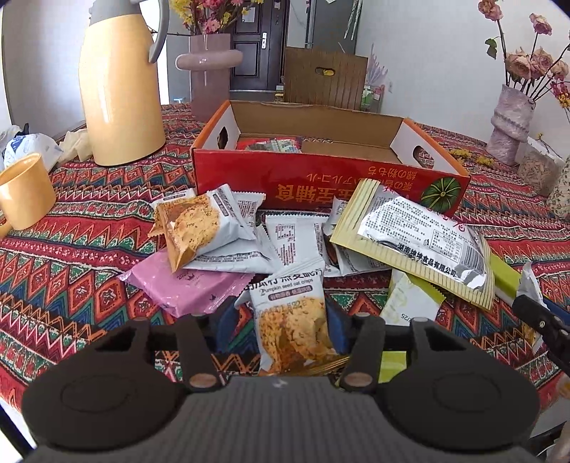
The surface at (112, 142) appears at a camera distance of 34.1 centimetres.
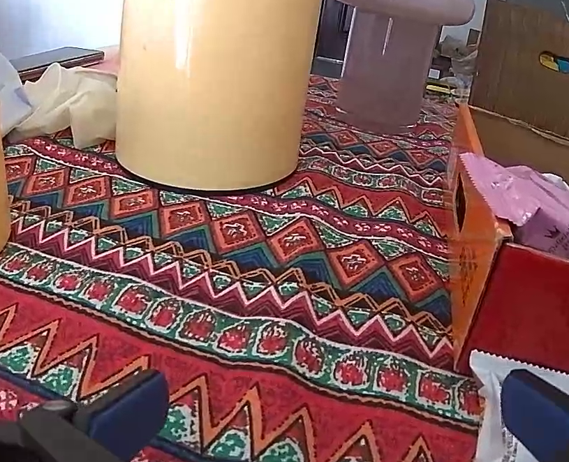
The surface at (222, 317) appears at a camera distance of 24.0 centimetres.
